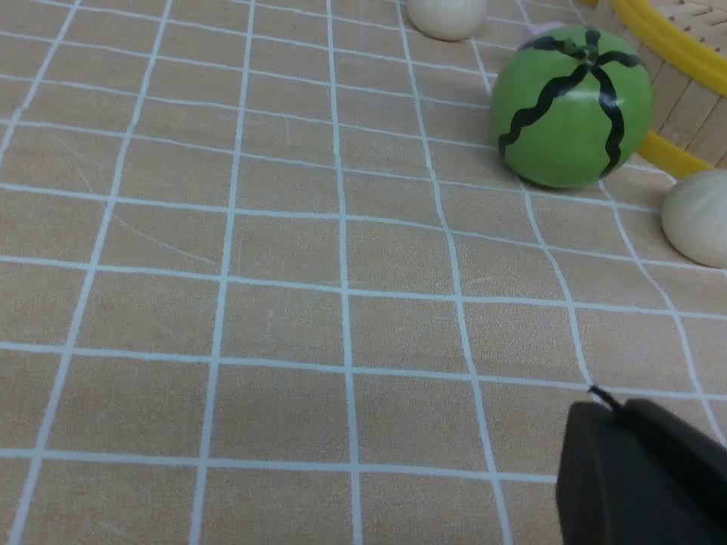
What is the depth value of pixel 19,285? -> Roughly 24.7 cm.
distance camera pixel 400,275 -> I'd say 29.1 cm.
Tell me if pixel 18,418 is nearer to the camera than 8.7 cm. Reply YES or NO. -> NO
